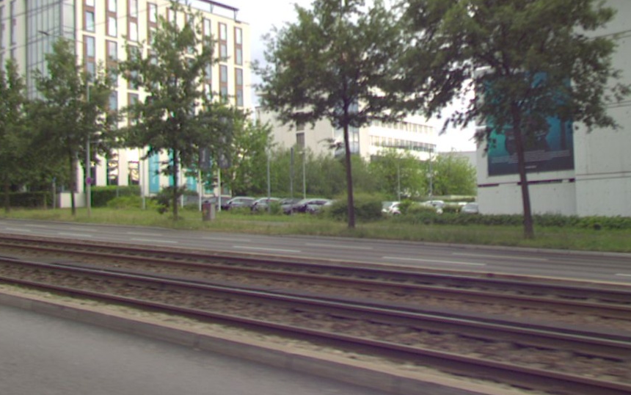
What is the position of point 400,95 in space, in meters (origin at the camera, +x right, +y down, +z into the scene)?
(3.15, -3.66, 26.76)

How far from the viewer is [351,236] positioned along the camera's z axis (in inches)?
1143

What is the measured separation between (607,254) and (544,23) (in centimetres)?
693

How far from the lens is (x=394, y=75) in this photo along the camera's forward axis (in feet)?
85.6

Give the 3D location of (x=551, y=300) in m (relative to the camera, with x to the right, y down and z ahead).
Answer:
(3.43, 1.45, 10.50)

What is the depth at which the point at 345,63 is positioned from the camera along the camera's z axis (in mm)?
27724

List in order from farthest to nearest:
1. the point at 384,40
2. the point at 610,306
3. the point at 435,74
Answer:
the point at 384,40
the point at 435,74
the point at 610,306

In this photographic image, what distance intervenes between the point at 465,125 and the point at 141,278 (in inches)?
614

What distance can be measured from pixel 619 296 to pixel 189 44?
33684mm

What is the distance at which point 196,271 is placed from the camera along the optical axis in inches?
570

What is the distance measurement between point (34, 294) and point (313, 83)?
1805cm

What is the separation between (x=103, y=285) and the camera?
12673mm

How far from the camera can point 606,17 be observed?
22.4 metres

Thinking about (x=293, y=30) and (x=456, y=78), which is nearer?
(x=456, y=78)

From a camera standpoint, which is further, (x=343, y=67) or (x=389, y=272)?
(x=343, y=67)

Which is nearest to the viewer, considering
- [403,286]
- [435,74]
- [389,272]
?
[403,286]

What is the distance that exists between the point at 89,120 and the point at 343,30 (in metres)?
26.5

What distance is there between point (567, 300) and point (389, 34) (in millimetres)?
20398

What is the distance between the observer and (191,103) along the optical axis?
37437mm

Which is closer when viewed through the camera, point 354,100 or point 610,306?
point 610,306

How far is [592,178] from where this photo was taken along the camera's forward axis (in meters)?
38.3

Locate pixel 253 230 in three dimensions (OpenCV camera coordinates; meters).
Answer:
(-2.95, 1.57, 35.84)

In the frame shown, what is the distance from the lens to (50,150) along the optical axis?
4709 centimetres
